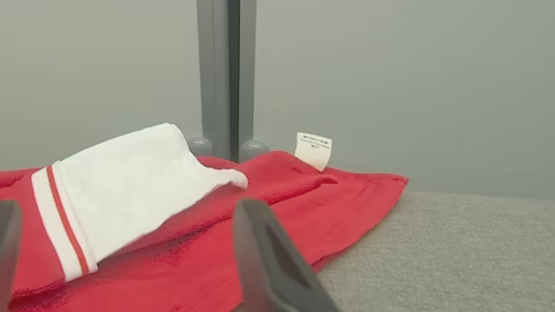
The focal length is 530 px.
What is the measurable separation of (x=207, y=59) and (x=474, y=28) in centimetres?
27.9

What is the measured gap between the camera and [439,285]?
0.28 m

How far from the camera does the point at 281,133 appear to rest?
2.251 ft

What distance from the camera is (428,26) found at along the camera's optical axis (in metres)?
0.62

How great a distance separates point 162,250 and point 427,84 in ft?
1.47

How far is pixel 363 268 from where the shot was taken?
291 millimetres

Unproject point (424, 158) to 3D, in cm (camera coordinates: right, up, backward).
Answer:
(16.2, -0.3, -69.0)

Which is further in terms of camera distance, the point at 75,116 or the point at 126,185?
the point at 75,116

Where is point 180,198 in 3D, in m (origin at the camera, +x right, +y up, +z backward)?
(-0.052, -0.023, -0.287)

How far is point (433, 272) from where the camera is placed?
0.29m

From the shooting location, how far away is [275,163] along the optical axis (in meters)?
0.36

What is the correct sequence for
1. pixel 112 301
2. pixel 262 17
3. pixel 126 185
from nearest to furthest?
pixel 112 301, pixel 126 185, pixel 262 17

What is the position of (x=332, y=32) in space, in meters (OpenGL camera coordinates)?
(0.056, 0.136, -0.625)

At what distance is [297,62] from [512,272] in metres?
0.39

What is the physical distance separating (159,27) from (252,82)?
0.13 meters

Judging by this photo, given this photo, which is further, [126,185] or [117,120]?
[117,120]

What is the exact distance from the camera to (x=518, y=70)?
0.64m

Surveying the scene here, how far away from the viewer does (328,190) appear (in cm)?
36.0

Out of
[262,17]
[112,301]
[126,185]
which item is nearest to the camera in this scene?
[112,301]

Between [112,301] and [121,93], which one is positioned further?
[121,93]

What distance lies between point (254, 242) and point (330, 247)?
21.0cm

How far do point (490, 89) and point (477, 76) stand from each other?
21 millimetres

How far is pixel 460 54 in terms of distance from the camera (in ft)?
2.07
